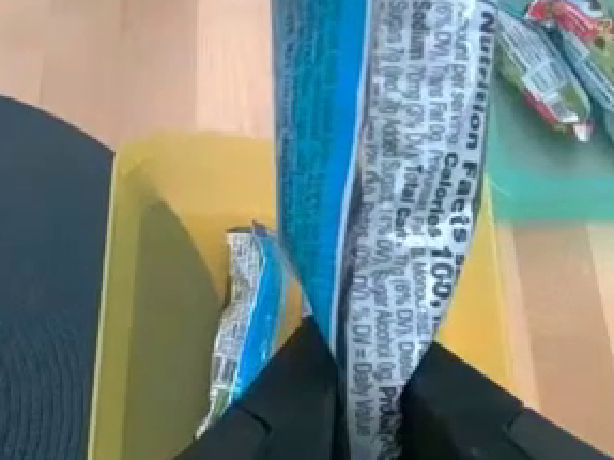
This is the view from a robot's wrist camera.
From where the picture was taken, the surface at (191,204) is about 39cm away.
From where the picture was taken, the surface at (591,159) is about 44cm away.
From where the picture was taken, the surface at (358,13) is about 8cm away.
